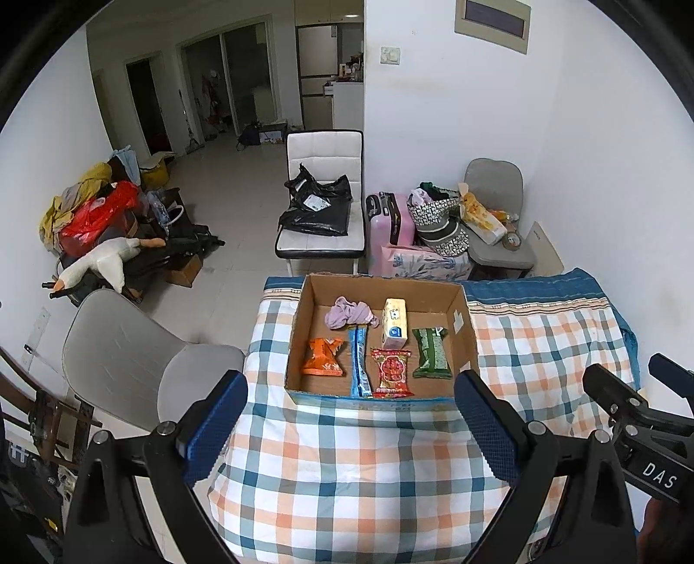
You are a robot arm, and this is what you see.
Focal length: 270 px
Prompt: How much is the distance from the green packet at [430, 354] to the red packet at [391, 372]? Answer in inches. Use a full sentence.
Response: The segment joining the green packet at [430, 354] and the red packet at [391, 372] has a length of 3.3 inches.

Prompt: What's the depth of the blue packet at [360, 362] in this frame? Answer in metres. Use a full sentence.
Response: The distance between the lens and the blue packet at [360, 362] is 0.504 metres.

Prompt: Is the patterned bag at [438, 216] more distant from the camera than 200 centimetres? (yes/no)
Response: No.

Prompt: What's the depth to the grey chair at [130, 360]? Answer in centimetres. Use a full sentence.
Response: The grey chair at [130, 360] has a depth from the camera of 63.8 centimetres.

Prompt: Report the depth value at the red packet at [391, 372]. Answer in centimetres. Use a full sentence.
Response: Looking through the camera, the red packet at [391, 372] is about 48.8 centimetres away.

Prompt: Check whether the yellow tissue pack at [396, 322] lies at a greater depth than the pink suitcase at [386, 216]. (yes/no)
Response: No.

